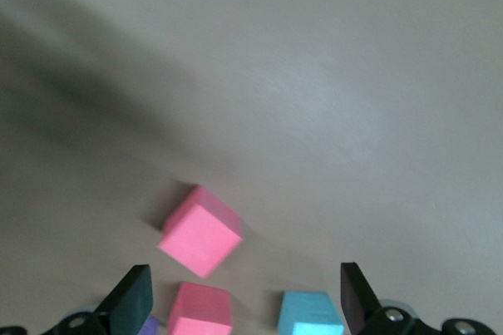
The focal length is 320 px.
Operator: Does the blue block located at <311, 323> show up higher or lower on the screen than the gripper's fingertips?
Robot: In the frame, the blue block located at <311, 323> appears lower than the gripper's fingertips.
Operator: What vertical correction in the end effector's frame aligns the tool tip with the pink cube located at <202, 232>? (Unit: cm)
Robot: Shift 3.8 centimetres down.
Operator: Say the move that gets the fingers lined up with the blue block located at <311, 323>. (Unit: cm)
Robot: You'd go 6.2 centimetres right and 16.2 centimetres down.
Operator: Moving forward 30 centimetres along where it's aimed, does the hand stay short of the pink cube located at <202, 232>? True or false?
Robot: false
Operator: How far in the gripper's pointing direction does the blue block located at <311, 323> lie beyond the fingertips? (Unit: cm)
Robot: 18.5 centimetres.
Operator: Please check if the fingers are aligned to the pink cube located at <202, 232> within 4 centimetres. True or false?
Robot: false
